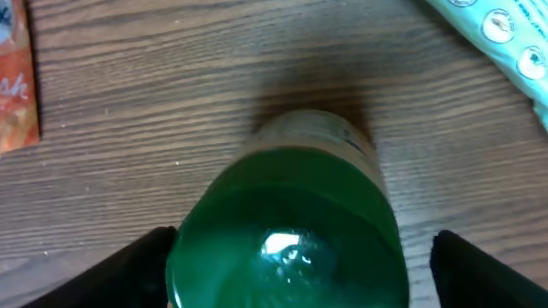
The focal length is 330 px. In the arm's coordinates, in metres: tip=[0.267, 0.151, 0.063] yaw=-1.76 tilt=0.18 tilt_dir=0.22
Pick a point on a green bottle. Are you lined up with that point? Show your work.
Green bottle: pixel (291, 218)
Going straight down, the gripper lands at: (317, 159)
Gap right in the picture ≈ -0.001 m
Gap up in the picture ≈ 0.022 m (as if seen from straight overhead; perspective puts the point's pixel below the landing spot)
Picture right, in the arm's axes = (cos(yaw), sin(yaw)) = (cos(-1.76), sin(-1.76)) = (-0.188, -0.982)
Picture up, in the arm's axes = (-sin(yaw), cos(yaw)) = (0.982, -0.188)
Move = gap right × picture right + gap up × picture up = -0.001 × (-0.188, -0.982) + 0.022 × (0.982, -0.188) = (0.022, -0.003) m
Goal = tip + move = (0.267, 0.151) + (0.022, -0.003) = (0.289, 0.148) m
Length of the move = √(0.022² + (-0.003)²) = 0.022 m
Lined up (within 0.02 m)? 0.022 ≥ 0.02, so no
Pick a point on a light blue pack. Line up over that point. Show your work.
Light blue pack: pixel (520, 28)
Going straight down, the gripper lands at: (317, 159)
Gap right in the picture ≈ 0.074 m
Gap up in the picture ≈ 0.063 m
Picture right, in the arm's axes = (cos(yaw), sin(yaw)) = (cos(-1.76), sin(-1.76)) = (-0.188, -0.982)
Picture up, in the arm's axes = (-sin(yaw), cos(yaw)) = (0.982, -0.188)
Move = gap right × picture right + gap up × picture up = 0.074 × (-0.188, -0.982) + 0.063 × (0.982, -0.188) = (0.048, -0.085) m
Goal = tip + move = (0.267, 0.151) + (0.048, -0.085) = (0.315, 0.066) m
Length of the move = √(0.048² + (-0.085)²) = 0.098 m
Lined up before moving (within 0.02 m)? 0.098 ≥ 0.02, so no
